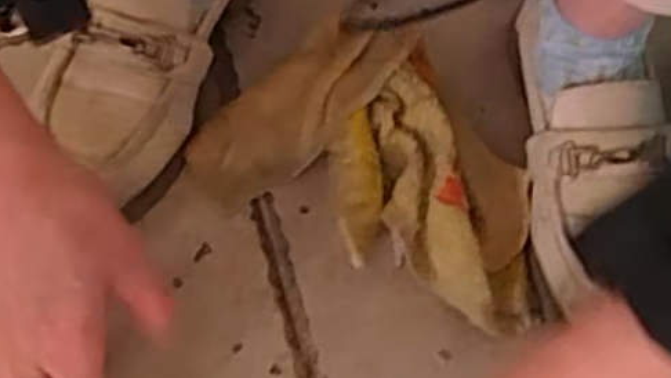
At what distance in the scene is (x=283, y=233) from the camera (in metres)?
0.519

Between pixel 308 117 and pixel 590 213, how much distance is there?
0.536 ft

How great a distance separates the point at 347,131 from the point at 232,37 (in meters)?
0.115

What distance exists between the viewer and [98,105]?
50.7 centimetres

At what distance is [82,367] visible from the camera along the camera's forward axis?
1.338 feet

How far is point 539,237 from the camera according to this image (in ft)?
1.594

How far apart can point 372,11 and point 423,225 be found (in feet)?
0.566

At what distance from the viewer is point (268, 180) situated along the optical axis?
0.531 m

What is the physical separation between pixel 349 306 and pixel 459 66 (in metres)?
0.174

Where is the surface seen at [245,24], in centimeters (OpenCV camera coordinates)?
(-5.7, -10.5, 58.5)

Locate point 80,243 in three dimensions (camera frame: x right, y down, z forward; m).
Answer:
(-0.107, 0.022, 0.400)

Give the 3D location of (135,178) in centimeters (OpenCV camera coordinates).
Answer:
(-10.8, -0.6, 51.0)

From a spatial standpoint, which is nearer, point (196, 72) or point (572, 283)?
point (572, 283)

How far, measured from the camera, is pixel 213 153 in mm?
531

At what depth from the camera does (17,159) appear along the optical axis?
38.7 centimetres

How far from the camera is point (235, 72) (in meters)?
0.569

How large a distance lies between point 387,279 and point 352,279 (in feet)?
0.062

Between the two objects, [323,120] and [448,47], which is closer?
[323,120]

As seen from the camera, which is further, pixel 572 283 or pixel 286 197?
pixel 286 197

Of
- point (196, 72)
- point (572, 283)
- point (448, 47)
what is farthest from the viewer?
point (448, 47)

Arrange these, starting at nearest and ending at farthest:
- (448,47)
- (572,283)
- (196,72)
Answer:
(572,283) < (196,72) < (448,47)

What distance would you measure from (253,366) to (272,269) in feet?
0.175

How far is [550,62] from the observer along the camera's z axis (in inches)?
19.10
